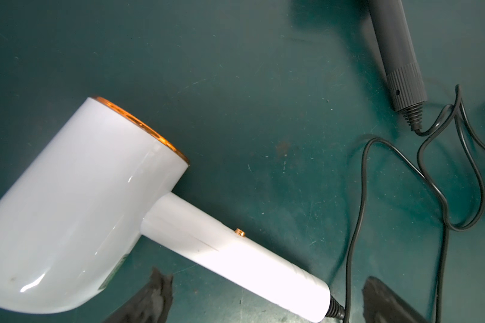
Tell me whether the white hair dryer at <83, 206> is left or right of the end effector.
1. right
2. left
2
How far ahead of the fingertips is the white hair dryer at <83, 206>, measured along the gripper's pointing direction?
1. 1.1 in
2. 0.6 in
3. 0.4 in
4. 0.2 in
1
